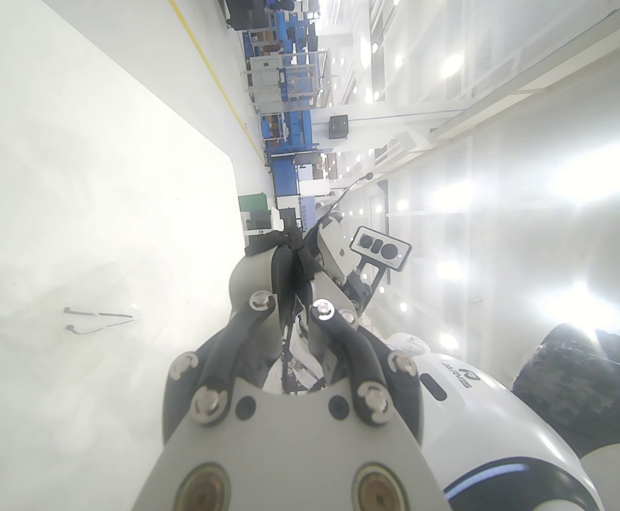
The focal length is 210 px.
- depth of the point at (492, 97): 11.3 ft.
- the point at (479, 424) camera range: 1.2 ft.
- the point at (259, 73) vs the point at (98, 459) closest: The point at (98, 459).
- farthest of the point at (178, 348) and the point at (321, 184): The point at (321, 184).
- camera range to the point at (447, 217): 14.7 ft.
